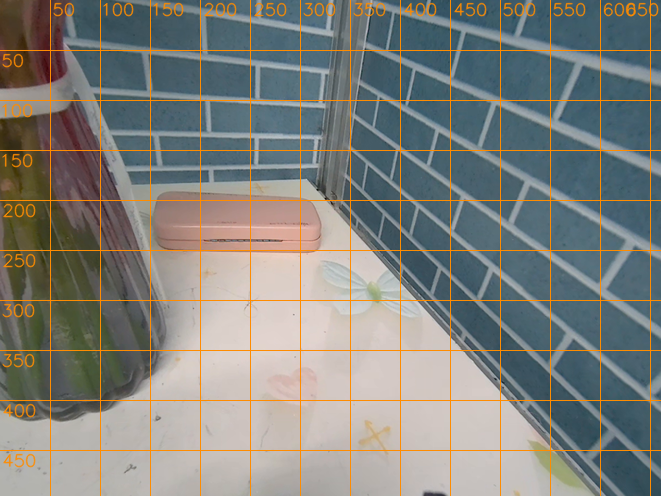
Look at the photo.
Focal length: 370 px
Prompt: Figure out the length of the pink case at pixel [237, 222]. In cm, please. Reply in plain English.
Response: The physical length of the pink case at pixel [237, 222] comes to roughly 16.8 cm.

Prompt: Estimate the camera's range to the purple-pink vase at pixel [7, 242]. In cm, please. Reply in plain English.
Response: The camera depth at the purple-pink vase at pixel [7, 242] is 16.4 cm.

